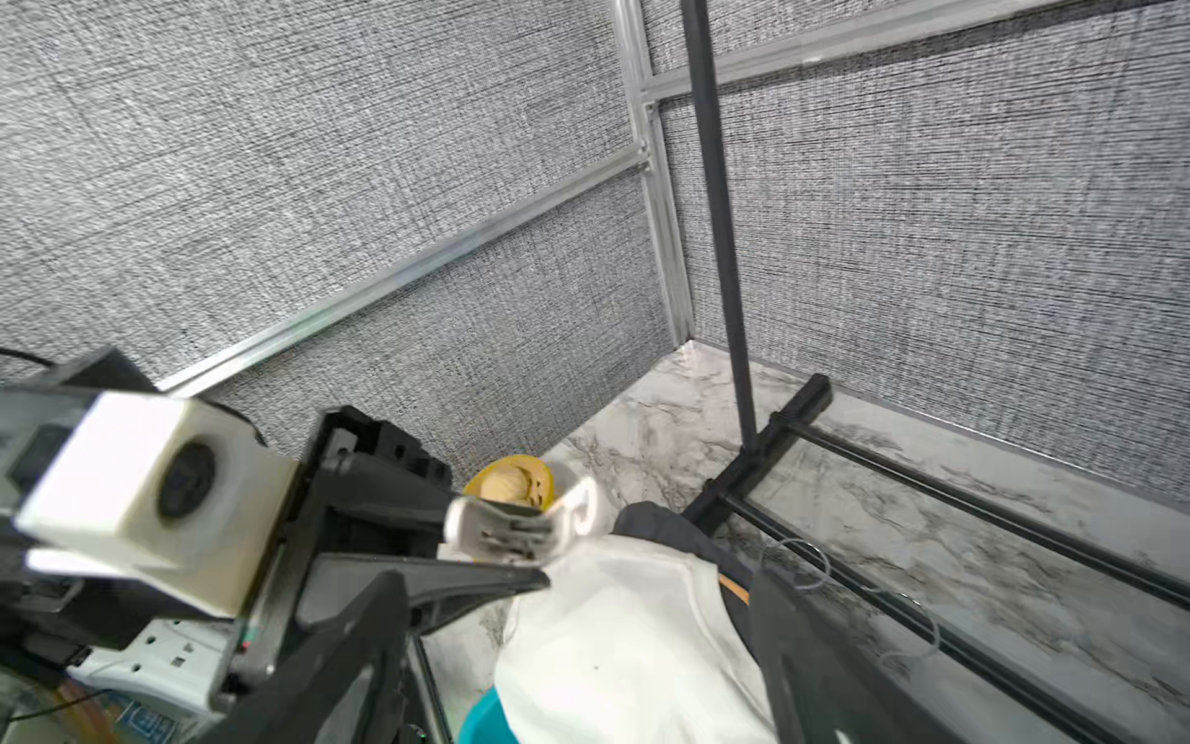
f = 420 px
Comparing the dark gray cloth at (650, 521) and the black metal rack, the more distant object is the black metal rack.
